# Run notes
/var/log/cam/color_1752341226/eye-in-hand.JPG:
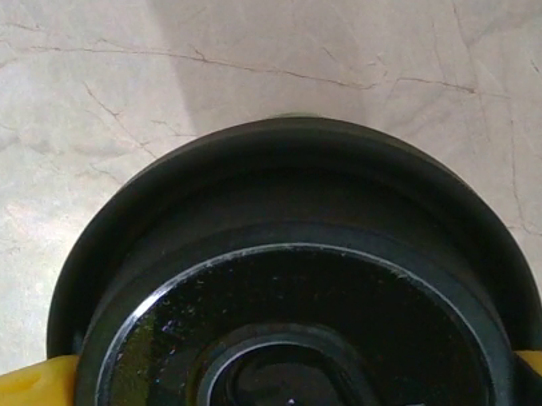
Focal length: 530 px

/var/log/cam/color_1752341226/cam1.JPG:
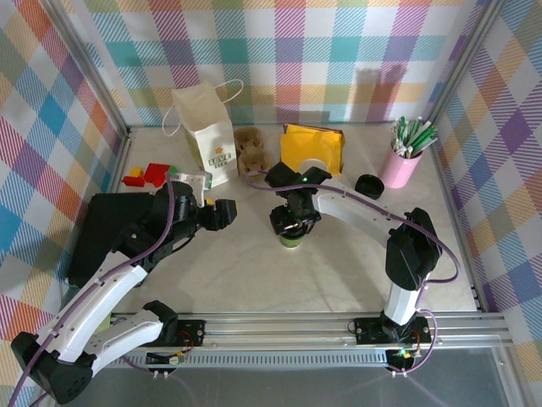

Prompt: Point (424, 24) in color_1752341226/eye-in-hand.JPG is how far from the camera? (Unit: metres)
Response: 0.179

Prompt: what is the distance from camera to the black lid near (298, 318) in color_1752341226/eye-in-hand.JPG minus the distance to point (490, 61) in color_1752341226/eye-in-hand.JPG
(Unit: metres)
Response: -0.101

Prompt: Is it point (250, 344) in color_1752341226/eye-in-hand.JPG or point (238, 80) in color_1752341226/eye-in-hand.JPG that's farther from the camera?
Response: point (238, 80) in color_1752341226/eye-in-hand.JPG

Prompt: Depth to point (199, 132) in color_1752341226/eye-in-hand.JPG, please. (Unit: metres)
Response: 0.195

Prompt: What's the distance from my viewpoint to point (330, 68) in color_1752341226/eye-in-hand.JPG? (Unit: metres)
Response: 0.185

